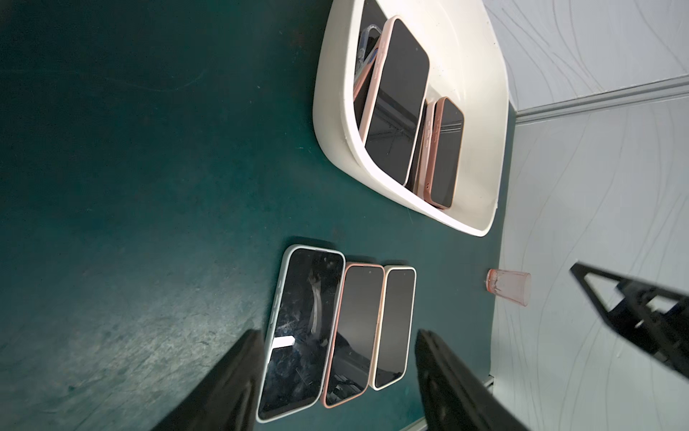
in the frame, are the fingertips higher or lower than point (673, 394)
Higher.
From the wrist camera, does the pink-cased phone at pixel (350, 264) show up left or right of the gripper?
Right.
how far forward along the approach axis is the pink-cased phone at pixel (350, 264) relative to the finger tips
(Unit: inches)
Roughly 6.3 inches.
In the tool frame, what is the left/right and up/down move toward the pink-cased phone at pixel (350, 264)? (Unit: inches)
Right: 0.4 inches / down: 3.5 inches.
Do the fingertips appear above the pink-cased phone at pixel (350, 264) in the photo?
No.
